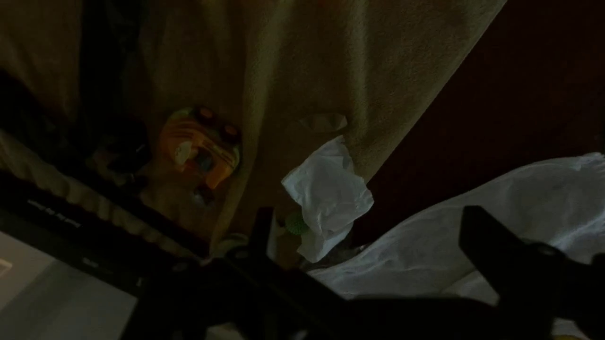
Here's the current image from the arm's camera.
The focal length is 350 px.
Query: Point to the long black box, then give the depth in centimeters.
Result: (71,222), 63.7 cm
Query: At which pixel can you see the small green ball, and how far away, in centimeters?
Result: (296,224), 55.6 cm
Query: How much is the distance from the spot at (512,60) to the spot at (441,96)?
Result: The direct distance between the spot at (512,60) and the spot at (441,96) works out to 8.5 cm.
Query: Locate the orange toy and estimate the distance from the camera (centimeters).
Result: (200,146), 48.9 cm
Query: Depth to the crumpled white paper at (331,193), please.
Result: The crumpled white paper at (331,193) has a depth from the camera of 50.7 cm.
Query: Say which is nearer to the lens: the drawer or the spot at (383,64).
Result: I don't see the drawer anywhere in the frame.
